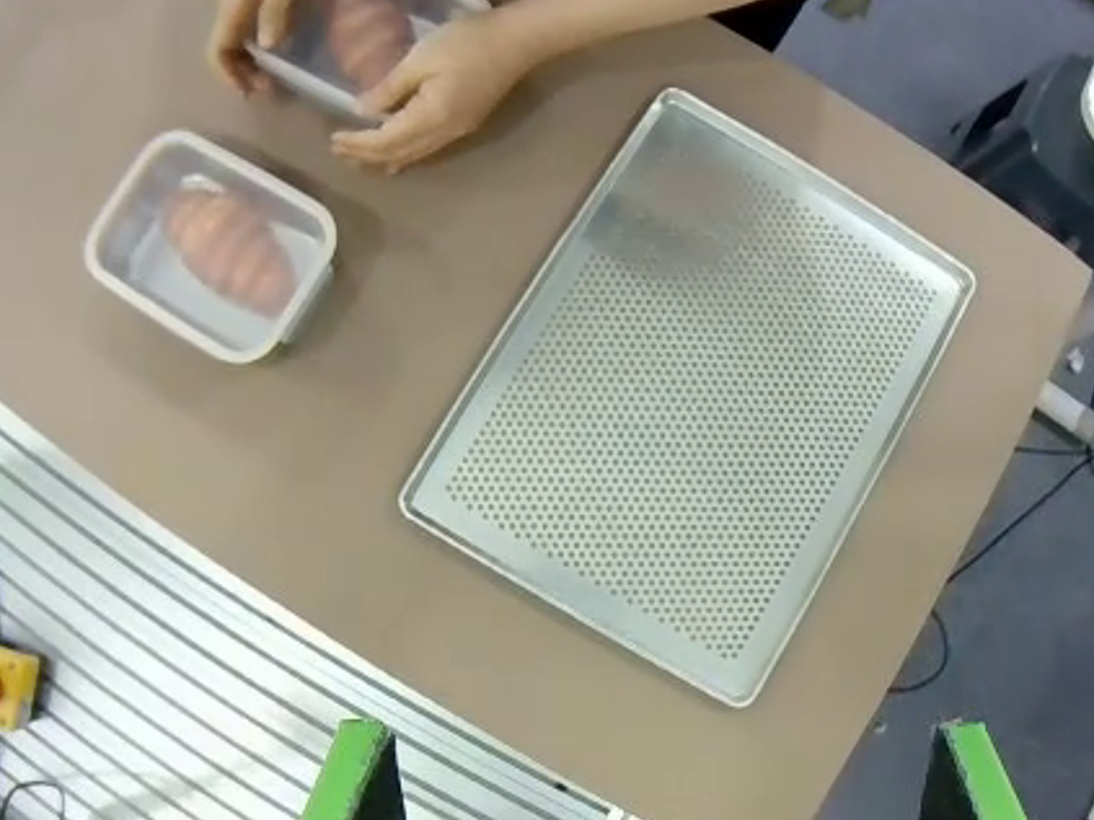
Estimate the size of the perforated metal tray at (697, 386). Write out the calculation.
Actual size ≈ 40.9 cm
Edges: (567, 613), (828, 178)
Apparent size = √((828 - 567)² + (613 - 178)²) = 507 px
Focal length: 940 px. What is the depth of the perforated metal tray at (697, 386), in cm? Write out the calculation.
Depth = focal length × actual size / apparent size = 940 × 40.9 / 507 = 75.8 cm
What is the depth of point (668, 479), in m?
0.711
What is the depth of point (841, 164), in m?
0.748
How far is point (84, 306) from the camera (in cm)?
66.7
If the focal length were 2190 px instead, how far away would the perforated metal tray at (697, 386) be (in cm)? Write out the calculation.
Depth = focal length × actual size / apparent size = 2190 × 40.9 / 507 = 176.7 cm
